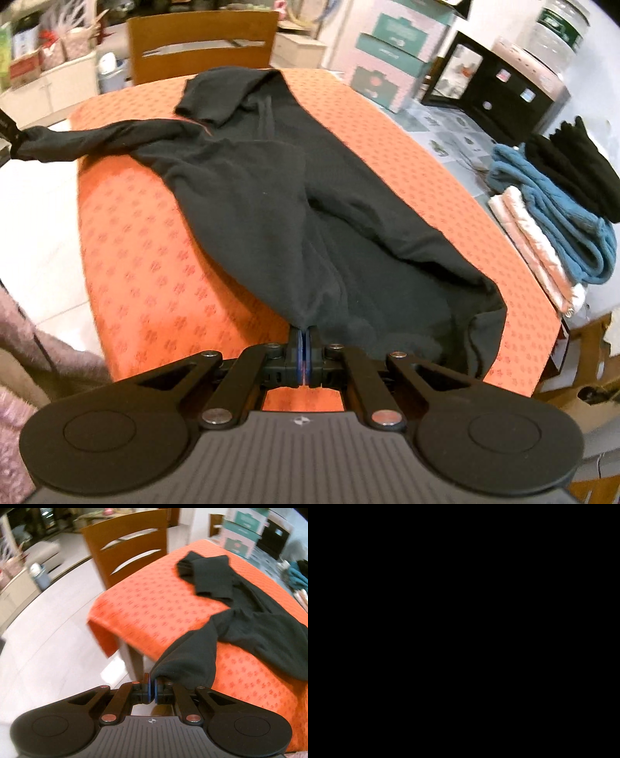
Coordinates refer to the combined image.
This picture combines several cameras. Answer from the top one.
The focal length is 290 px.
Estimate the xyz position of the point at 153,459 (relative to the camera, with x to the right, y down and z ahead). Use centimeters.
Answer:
(-2.8, 3.6, 4.0)

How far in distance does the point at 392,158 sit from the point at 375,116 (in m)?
0.148

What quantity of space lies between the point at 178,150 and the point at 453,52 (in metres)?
0.748

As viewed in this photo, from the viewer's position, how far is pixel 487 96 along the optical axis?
729 millimetres

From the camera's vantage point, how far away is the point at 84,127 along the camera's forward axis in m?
0.327

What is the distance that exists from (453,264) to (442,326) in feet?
0.240

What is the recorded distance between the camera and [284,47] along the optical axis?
2.218 m

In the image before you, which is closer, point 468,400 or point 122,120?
point 468,400

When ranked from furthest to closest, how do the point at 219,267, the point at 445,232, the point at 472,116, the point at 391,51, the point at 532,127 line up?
the point at 472,116
the point at 532,127
the point at 391,51
the point at 445,232
the point at 219,267

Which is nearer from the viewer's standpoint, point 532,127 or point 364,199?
point 364,199

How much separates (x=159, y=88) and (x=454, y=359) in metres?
0.624

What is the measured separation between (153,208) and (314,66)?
2.810m

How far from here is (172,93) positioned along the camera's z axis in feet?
1.379

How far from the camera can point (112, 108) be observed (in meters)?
0.367

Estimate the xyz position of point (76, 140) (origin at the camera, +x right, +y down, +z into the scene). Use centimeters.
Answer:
(-27.8, -15.3, 24.7)

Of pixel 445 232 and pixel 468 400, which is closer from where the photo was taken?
pixel 468 400

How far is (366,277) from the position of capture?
0.300m

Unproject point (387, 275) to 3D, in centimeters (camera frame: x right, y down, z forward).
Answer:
(9.0, 1.1, 30.6)

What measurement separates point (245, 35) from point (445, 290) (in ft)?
2.619

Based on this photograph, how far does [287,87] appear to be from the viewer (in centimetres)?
44.0

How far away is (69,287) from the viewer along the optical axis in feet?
2.961

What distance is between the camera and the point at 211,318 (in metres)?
0.243

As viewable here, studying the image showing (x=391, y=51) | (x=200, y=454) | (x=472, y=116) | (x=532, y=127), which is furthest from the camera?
(x=472, y=116)
